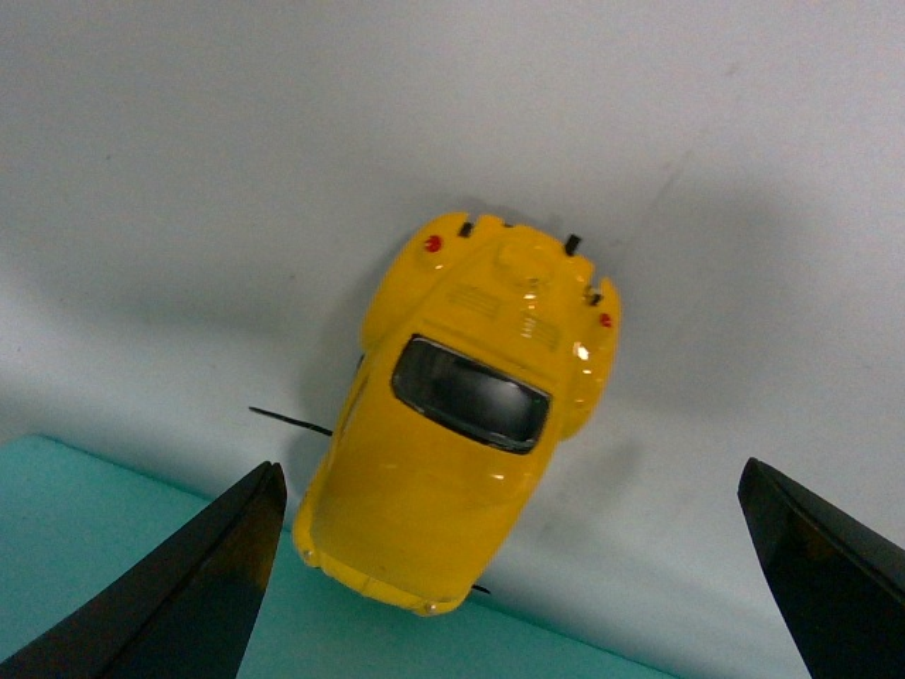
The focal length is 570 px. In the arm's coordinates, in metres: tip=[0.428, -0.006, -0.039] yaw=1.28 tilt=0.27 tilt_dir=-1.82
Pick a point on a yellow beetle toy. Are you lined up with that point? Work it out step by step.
Yellow beetle toy: pixel (467, 426)
Where the gripper would land: (501, 466)
Offset right in the picture ≈ -0.005 m
Offset up in the picture ≈ 0.013 m
Picture right, in the arm's axes = (cos(yaw), sin(yaw)) = (cos(1.28), sin(1.28)) = (0.287, 0.958)
Picture up, in the arm's axes = (-sin(yaw), cos(yaw)) = (-0.958, 0.287)
Move = offset right * picture right + offset up * picture up = -0.005 * (0.287, 0.958) + 0.013 * (-0.958, 0.287) = (-0.014, -0.001) m
New position = tip + move = (0.428, -0.006) + (-0.014, -0.001) = (0.414, -0.007) m
Distance to move = sqrt((-0.014)^2 + (-0.001)^2) = 0.014 m
Lined up (within 0.02 m)? 0.014 < 0.02, so yes
